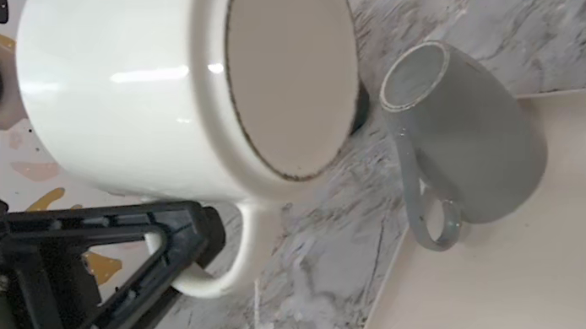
need width of the pale grey mug at x=472, y=148
(in m) Answer: 0.095 m.
how far away is the pale grey mug at x=472, y=148 from the camera in this shot
(in m) Answer: 0.343 m.
Find the distance between the white mug at x=185, y=52 and the pale grey mug at x=472, y=148. (in m) Answer: 0.231 m.
